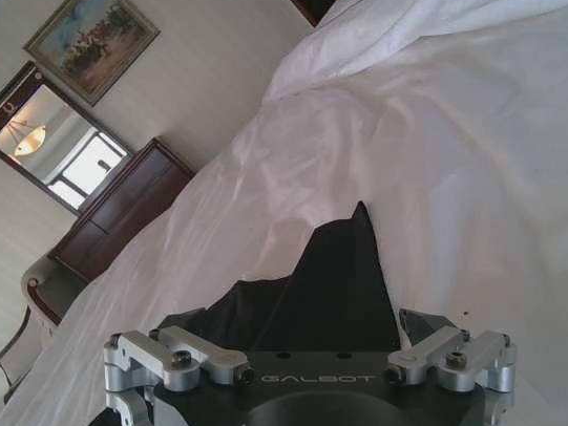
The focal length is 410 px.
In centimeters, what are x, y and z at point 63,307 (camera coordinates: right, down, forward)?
(-156.1, 67.5, 288.2)

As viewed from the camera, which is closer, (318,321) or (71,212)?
(318,321)

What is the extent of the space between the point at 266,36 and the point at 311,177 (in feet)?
10.61

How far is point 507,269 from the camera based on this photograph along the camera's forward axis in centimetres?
21.7

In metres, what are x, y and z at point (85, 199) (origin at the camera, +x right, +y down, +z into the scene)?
(-1.613, -0.106, 3.338)

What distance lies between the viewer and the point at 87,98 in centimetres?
322.7

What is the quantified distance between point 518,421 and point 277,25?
366.8 centimetres

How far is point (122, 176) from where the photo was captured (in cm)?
295.5

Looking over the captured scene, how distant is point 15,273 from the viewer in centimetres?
335.6

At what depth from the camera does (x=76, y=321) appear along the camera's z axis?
1.25 metres

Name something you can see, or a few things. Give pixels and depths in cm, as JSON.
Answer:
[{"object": "pointed black sleeve", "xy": [336, 272], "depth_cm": 32.0}]

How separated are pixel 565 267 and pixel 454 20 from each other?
393mm

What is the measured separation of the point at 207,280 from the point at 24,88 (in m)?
3.29

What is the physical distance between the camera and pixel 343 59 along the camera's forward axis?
0.87 meters

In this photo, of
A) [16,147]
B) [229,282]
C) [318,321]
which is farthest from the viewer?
[16,147]

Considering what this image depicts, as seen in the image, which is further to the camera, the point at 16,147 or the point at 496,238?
the point at 16,147

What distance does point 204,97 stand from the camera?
3.43 m

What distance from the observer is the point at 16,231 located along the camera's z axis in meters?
3.30
